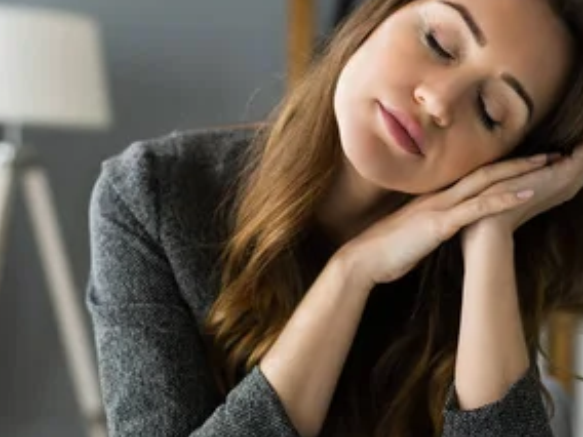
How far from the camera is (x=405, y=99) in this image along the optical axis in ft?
3.69

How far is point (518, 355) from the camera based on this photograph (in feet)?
3.58

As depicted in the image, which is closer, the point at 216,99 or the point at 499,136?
the point at 499,136

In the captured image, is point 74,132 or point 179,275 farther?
point 74,132

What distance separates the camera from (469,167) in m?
1.20

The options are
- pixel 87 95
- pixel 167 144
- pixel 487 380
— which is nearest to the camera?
pixel 487 380

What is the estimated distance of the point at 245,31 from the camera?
313 centimetres

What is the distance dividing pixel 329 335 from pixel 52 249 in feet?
5.86

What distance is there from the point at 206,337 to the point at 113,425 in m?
0.15

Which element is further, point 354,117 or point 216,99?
point 216,99

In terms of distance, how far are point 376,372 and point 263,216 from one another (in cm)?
20

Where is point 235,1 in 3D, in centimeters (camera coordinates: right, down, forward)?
(-15, -57, 313)

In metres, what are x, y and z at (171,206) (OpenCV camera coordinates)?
(-0.12, -0.01, 1.24)

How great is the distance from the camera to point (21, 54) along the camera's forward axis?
2731mm

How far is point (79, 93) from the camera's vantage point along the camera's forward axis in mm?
2776

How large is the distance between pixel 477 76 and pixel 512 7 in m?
0.09

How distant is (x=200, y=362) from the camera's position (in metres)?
1.15

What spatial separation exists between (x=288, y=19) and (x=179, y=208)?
1850mm

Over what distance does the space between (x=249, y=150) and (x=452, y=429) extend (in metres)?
0.42

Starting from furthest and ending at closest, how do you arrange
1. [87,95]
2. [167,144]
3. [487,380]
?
[87,95], [167,144], [487,380]

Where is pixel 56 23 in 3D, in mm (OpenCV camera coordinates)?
(-541, -449, 2766)

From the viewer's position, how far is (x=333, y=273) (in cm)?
116

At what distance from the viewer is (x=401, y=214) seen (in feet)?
3.96
